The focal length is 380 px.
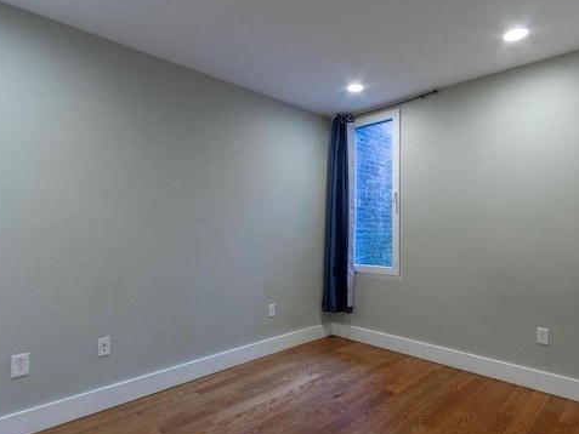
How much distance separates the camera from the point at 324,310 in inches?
151

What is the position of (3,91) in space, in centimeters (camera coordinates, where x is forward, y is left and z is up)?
(211, 152, 67)

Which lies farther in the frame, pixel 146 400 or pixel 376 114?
pixel 376 114

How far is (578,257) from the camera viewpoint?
2.37 metres

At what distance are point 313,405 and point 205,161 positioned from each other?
1892 mm

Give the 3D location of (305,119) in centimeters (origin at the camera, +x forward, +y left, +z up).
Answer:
(374, -16, 97)

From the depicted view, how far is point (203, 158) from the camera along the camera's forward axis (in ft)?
9.71

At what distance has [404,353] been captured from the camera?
3313mm

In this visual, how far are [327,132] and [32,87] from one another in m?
2.53

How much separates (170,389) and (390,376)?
1590 millimetres

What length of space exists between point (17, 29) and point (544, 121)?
3.31 m

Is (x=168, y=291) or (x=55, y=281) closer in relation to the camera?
(x=55, y=281)

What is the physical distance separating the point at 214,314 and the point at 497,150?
2.51 m

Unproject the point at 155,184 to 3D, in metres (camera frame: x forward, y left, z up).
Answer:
(2.70, 0.92, 0.23)

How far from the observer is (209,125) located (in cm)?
300

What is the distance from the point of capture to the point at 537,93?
257cm

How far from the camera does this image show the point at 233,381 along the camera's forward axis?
9.26 ft

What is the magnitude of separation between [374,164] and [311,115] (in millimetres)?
801

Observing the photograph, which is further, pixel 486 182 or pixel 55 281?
pixel 486 182

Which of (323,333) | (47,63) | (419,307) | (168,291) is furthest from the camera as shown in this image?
(323,333)

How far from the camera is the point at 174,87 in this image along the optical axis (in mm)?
2798

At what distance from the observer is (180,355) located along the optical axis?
282 cm

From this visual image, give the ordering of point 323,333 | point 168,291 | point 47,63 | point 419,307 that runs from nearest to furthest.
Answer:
point 47,63
point 168,291
point 419,307
point 323,333
